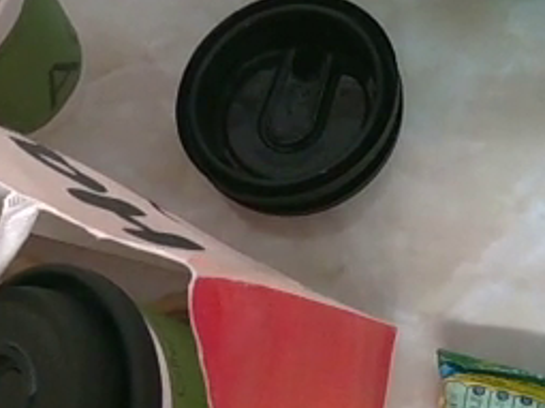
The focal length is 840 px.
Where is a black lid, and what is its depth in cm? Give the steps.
Location: (289, 95)
Endpoints: (178, 103), (400, 103)
Apparent size = 400 − 178 = 222 px
Physical size ≈ 8.9 cm
Depth = focal length × physical size / apparent size = 840 × 8.9 / 222 = 33.7 cm
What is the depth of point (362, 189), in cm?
33.7
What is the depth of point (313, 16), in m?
0.337
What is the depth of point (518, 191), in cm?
34.2
